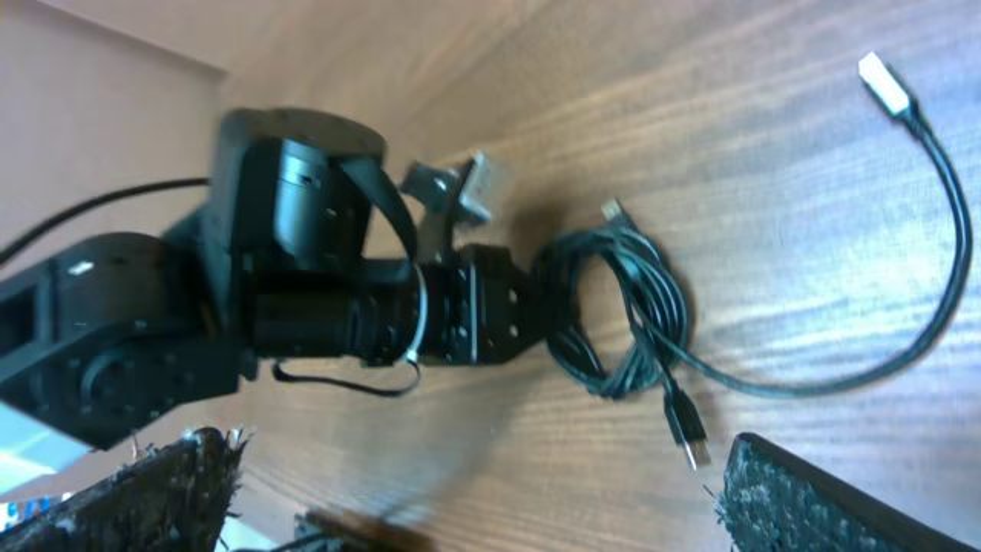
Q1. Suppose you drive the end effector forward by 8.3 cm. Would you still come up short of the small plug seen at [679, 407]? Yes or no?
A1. yes

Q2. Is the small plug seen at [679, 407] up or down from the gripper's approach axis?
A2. For pointing at the small plug seen at [679, 407], the required vertical shift in gripper coordinates is down.

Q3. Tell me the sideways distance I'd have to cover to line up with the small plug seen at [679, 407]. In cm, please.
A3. For the small plug seen at [679, 407]: 11.0 cm right.

